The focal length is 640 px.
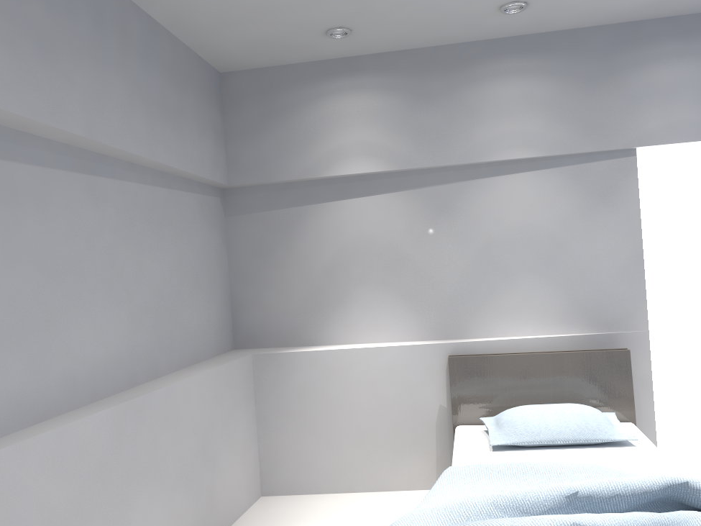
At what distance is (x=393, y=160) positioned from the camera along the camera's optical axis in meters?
4.05

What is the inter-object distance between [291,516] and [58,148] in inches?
92.7

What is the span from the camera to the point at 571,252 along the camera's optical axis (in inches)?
154

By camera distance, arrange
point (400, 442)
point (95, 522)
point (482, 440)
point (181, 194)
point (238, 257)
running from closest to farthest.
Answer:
1. point (95, 522)
2. point (482, 440)
3. point (181, 194)
4. point (400, 442)
5. point (238, 257)

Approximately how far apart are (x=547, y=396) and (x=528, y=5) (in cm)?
219

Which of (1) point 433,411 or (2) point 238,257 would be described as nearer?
(1) point 433,411

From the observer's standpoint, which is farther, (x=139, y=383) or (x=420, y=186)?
(x=420, y=186)

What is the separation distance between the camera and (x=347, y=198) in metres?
4.19

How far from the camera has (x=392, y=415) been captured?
3954 mm

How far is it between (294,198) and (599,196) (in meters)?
1.92

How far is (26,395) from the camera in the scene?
2.32 metres

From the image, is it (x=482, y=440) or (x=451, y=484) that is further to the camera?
(x=482, y=440)

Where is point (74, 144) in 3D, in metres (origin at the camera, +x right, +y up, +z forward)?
(-1.17, 0.50, 2.69)

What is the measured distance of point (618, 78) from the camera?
12.6 feet

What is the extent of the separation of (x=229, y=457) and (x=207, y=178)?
1.65 meters

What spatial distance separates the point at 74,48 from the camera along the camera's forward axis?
8.32 feet

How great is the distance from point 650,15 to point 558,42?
1.71 feet

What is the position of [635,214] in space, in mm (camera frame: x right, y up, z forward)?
(1713, 290, 3857)

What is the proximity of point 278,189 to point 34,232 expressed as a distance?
6.63 ft

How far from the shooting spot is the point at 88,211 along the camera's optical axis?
9.13ft

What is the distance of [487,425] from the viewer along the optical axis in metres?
3.49

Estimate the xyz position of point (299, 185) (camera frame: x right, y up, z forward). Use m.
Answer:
(-0.34, 0.52, 4.24)

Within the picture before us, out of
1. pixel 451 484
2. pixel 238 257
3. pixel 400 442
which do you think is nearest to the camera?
pixel 451 484
